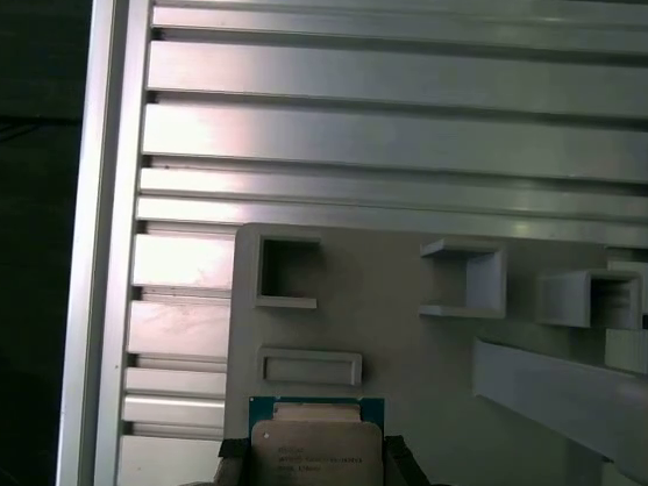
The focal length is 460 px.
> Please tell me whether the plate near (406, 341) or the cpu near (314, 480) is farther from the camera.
When the plate near (406, 341) and the cpu near (314, 480) are compared by camera distance, the farther is the plate.
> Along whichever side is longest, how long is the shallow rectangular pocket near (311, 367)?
The true length of the shallow rectangular pocket near (311, 367), not its pixel size, is 0.056 meters.
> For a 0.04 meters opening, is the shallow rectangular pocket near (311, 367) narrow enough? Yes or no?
Yes
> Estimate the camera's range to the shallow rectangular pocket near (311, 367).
Along the camera's viewing axis, the shallow rectangular pocket near (311, 367) is 0.255 meters out.
